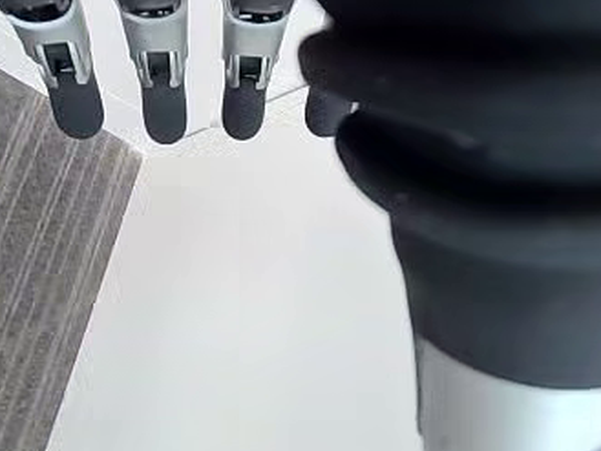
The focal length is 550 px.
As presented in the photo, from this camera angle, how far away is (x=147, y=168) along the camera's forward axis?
2.506 feet

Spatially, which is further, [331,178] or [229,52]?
[331,178]

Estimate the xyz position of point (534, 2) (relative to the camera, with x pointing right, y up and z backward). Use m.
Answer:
(0.021, 0.020, -0.050)

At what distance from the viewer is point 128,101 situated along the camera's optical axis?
66.7 centimetres

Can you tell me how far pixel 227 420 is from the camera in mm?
473

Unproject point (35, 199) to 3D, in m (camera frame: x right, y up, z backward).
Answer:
(-0.339, 0.034, -0.685)

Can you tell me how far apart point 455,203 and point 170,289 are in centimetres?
56.8

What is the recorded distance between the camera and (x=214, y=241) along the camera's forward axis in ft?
1.898

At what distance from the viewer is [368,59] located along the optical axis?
0.210 ft

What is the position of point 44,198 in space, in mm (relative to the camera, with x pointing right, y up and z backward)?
(-330, 36, -693)

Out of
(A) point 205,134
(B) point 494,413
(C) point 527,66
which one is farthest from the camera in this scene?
(A) point 205,134

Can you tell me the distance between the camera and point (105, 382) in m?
0.630

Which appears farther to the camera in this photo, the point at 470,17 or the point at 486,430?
the point at 486,430

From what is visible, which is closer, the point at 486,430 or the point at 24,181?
the point at 486,430

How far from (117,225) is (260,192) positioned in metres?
0.301

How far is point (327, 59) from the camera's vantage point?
72mm

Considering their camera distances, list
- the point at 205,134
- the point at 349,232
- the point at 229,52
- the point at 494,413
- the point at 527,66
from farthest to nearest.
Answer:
the point at 205,134, the point at 349,232, the point at 229,52, the point at 494,413, the point at 527,66

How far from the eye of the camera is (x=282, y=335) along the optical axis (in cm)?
46.2

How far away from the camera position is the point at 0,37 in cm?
60.7

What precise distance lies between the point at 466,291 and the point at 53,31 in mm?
114

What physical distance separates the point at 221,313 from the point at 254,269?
5.4 cm

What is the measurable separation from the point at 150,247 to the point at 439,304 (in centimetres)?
63.4

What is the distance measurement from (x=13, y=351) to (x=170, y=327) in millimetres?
218
